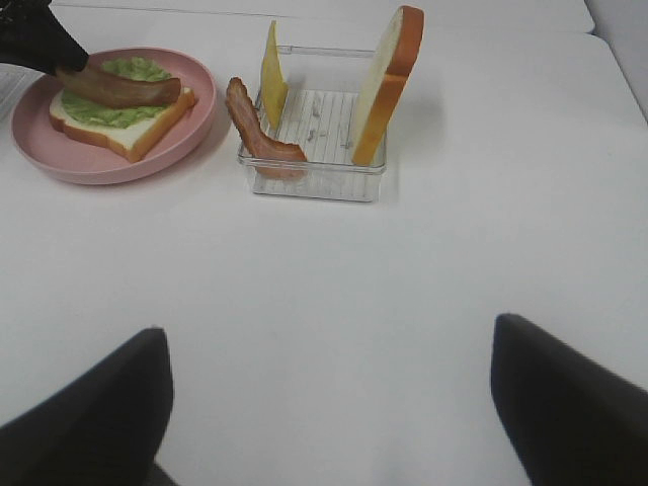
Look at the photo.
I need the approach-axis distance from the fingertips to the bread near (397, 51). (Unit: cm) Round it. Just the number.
34
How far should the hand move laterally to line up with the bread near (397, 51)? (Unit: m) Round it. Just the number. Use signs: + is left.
-0.07
